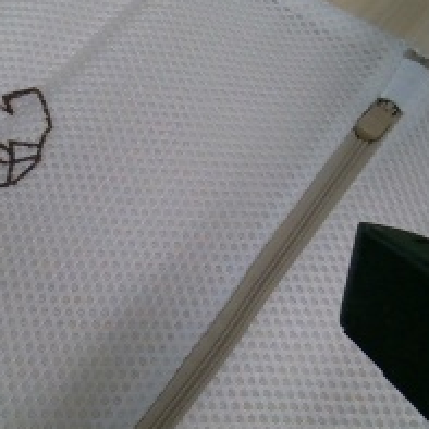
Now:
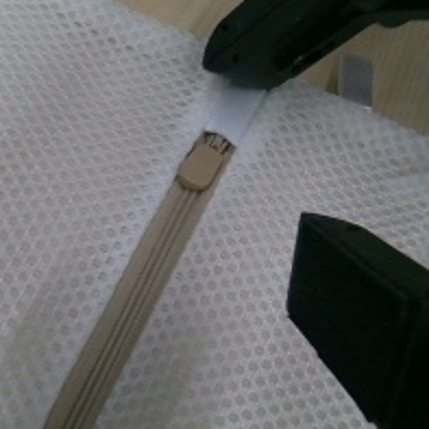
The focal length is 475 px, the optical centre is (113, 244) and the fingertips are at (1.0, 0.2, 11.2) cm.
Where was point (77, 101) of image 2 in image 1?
[283, 63]
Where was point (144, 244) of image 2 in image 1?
[319, 180]
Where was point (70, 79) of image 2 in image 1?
[279, 47]
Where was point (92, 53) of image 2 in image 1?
[296, 31]
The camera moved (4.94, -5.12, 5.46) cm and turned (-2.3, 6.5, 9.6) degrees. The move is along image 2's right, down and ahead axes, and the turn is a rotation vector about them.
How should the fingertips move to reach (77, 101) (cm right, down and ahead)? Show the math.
Same point in image 1: (283, 63)
Lens distortion: small
Corrected for the turn = (283, 63) rotated by (2.3, -6.5, -9.6) degrees = (194, 25)
Parallax in x = 194 - 77 = 117 px
Pixels from centre = 194 - 113 = 81 px
Depth = (focal length · move right - pixels from centre · move ahead) / parallax = (475 · 4.94 - 81 · 5.46) / 117 = (2346.5 - 442.26) / 117 = 1904.24 / 117 = 16.3 cm
Right of the camera = (x - centre x) · depth / focal length = (77 - 113) · 16.3 / 475 = -1.2 cm
Down from the camera = (y - centre y) · depth / focal length = (101 - 244) · 16.3 / 475 = -4.9 cm
From the fingertips = (right, down, depth) - fingertips = (-1.2, -4.9, 16.3) - (1.0, 0.2, 11.2) = (-2.2, -5.1, 5.1) cm
Between the fingers? no
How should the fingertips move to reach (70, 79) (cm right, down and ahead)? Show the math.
Same point in image 1: (279, 47)
Lens distortion: small
Corrected for the turn = (279, 47) rotated by (2.3, -6.5, -9.6) degrees = (187, 10)
Parallax in x = 187 - 70 = 117 px
Pixels from centre = 187 - 113 = 74 px
Depth = (focal length · move right - pixels from centre · move ahead) / parallax = (475 · 4.94 - 74 · 5.46) / 117 = (2346.5 - 404.04) / 117 = 1942.46 / 117 = 16.6 cm
Right of the camera = (x - centre x) · depth / focal length = (70 - 113) · 16.6 / 475 = -1.5 cm
Down from the camera = (y - centre y) · depth / focal length = (79 - 244) · 16.6 / 475 = -5.8 cm
From the fingertips = (right, down, depth) - fingertips = (-1.5, -5.8, 16.6) - (1.0, 0.2, 11.2) = (-2.5, -6.0, 5.4) cm
Between the fingers? no
